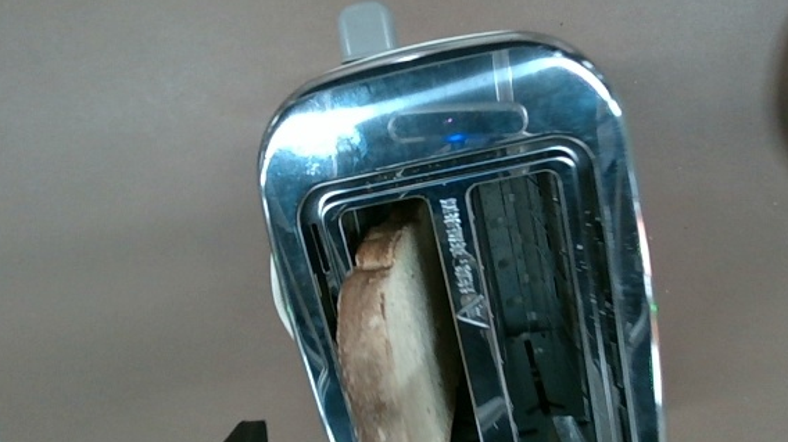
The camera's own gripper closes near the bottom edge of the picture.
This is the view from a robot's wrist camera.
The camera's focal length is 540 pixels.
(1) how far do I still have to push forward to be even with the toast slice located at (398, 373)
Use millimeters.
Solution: 28 millimeters
